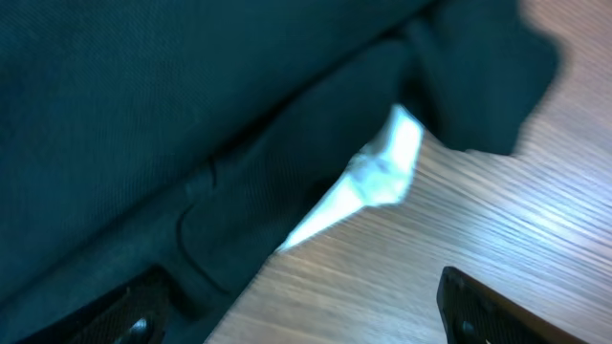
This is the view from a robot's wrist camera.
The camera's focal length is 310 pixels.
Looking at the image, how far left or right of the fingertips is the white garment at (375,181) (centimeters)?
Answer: 3.0 to the right
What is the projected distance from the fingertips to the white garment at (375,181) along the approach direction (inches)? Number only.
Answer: 1.8
